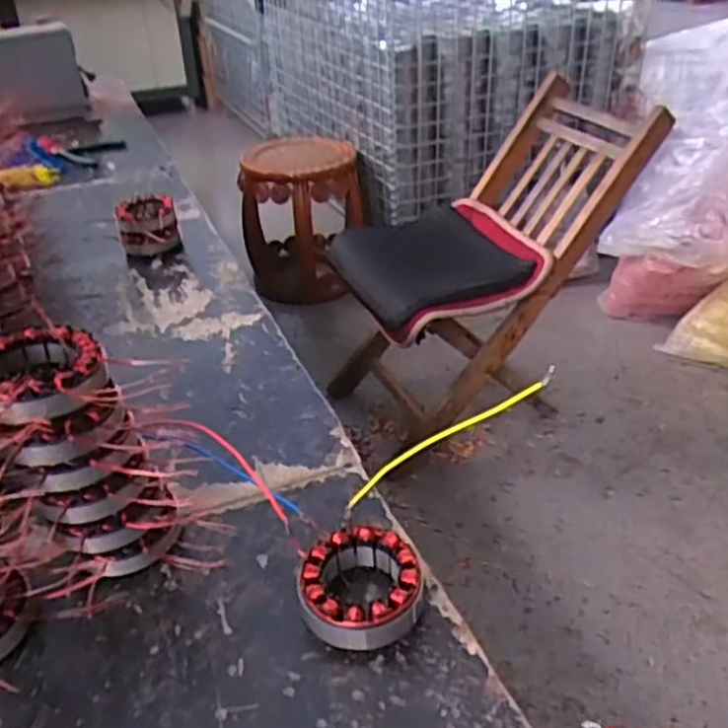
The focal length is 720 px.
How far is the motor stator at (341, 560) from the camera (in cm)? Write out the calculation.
Edge pixels: (296, 586), (423, 586)
True size ≈ 9.1 cm
Apparent size = 423 - 296 = 127 px
Distance = focal length * true size / apparent size = 720 * 9.1 / 127 = 51.6 cm
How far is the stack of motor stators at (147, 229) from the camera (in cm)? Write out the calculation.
Edge pixels: (117, 224), (177, 224)
True size ≈ 9.0 cm
Apparent size = 177 - 117 = 60 px
Distance = focal length * true size / apparent size = 720 * 9.0 / 60 = 108.0 cm
